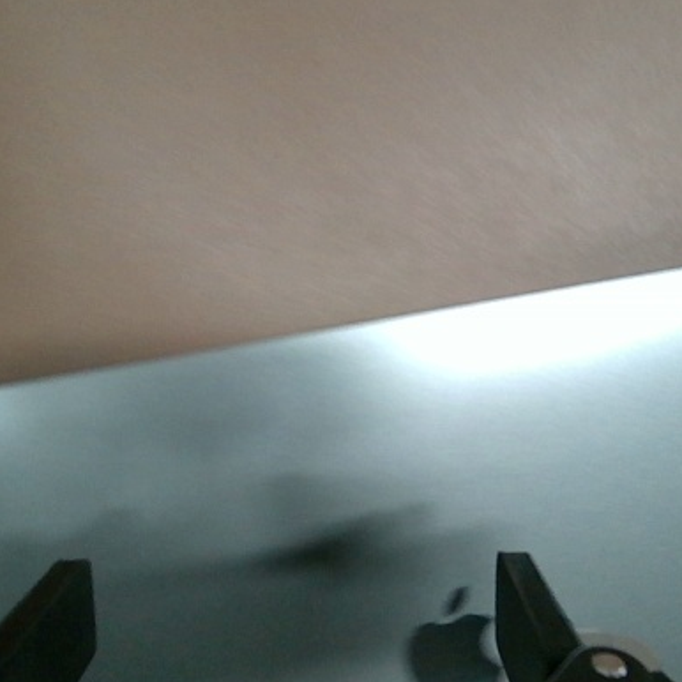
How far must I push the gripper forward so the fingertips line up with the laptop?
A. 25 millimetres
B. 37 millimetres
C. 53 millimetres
C.
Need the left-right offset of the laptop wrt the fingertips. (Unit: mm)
Left: 6 millimetres
